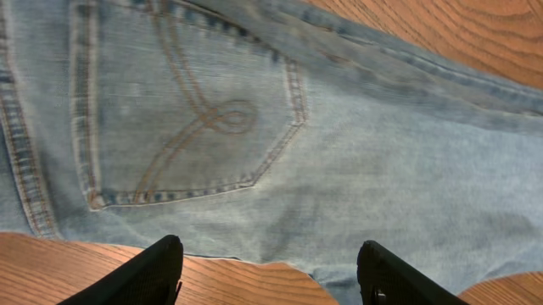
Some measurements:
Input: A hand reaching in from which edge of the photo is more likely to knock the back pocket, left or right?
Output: left
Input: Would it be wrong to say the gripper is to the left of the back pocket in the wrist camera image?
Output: yes
